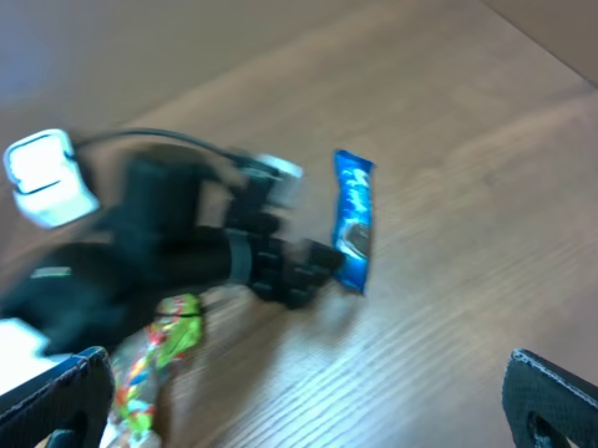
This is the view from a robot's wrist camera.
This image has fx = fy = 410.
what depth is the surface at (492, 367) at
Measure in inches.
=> 17.4 in
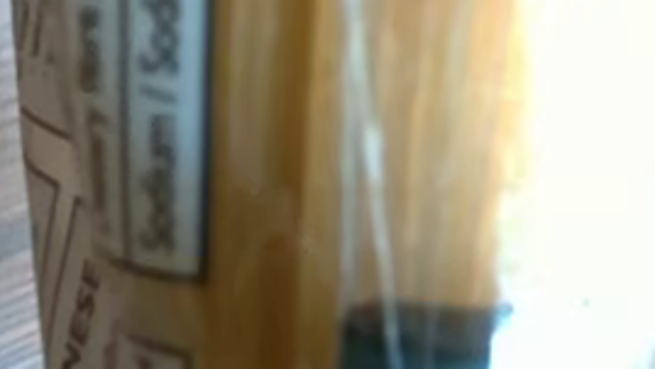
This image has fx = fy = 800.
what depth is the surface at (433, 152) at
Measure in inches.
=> 2.1 in
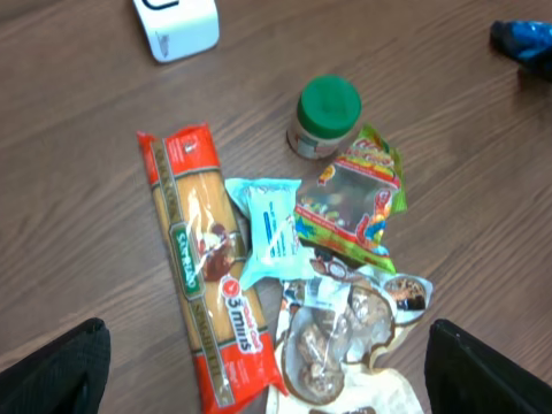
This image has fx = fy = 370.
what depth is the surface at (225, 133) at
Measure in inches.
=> 18.2 in
